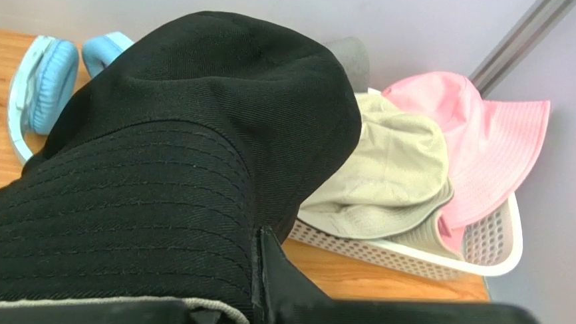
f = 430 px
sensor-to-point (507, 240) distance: 0.536 metres.
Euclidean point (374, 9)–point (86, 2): 0.389 metres.
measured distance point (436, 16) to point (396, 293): 0.383 metres.
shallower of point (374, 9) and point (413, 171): Point (413, 171).
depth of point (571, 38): 0.594 metres.
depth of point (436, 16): 0.627 metres.
